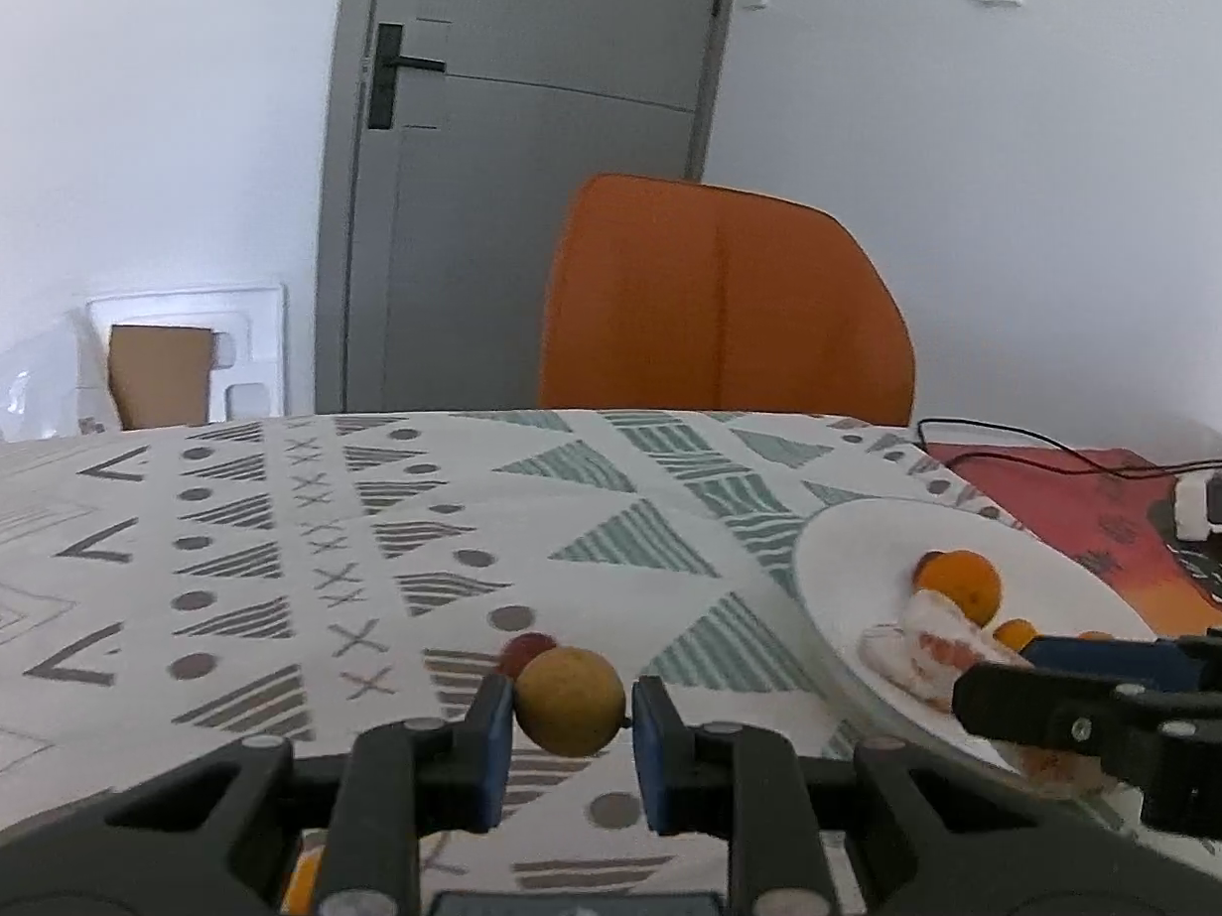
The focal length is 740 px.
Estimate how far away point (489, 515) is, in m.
0.366
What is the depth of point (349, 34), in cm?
122.5
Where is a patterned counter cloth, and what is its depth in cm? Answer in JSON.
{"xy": [73, 615], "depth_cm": 25.3}
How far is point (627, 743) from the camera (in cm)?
25.1
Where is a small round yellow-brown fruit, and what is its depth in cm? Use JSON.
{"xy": [570, 691], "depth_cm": 14.4}
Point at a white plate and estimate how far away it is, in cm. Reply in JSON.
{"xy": [857, 552], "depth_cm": 33.9}
